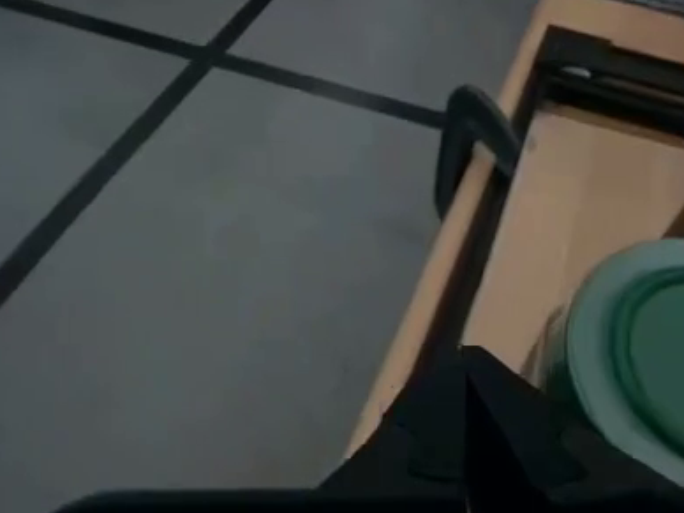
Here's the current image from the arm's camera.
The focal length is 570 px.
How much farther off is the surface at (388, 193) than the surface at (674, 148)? By about 48 inches.
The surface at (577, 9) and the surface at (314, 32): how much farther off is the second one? My estimate is 52 inches.
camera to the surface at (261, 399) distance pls It's roughly 46 inches from the lens.
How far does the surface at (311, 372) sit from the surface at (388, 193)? Best guess: 21 inches.
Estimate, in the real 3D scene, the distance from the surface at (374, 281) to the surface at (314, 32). It's about 38 inches.
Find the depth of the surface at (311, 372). Roughly 47 inches.
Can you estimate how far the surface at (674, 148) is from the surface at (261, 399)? 40 inches or so.
